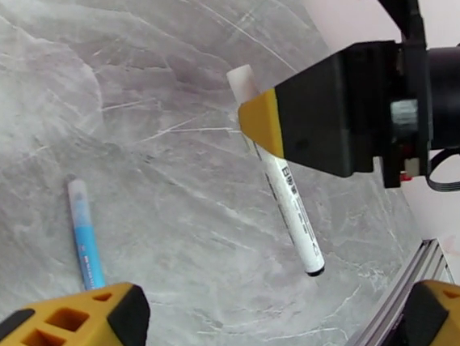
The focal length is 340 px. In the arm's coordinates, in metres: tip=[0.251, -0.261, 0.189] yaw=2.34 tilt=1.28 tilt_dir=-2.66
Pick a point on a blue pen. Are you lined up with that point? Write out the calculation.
Blue pen: pixel (78, 192)
Spot straight below the gripper: (108, 320)
Offset right in the image: about -0.046 m
Offset up in the image: about 0.088 m
Image right, in the arm's axes = (cos(yaw), sin(yaw)) = (cos(2.34), sin(2.34)) = (-0.696, 0.718)
Image up, in the arm's axes = (-sin(yaw), cos(yaw)) = (-0.718, -0.696)
Move = offset right * image right + offset up * image up = -0.046 * (-0.696, 0.718) + 0.088 * (-0.718, -0.696) = (-0.031, -0.094) m
Target = tip + move = (0.251, -0.261) + (-0.031, -0.094) = (0.220, -0.355) m
Distance to move = sqrt((-0.031)^2 + (-0.094)^2) = 0.099 m
Lined up (within 0.02 m)? 0.099 >= 0.02, so no
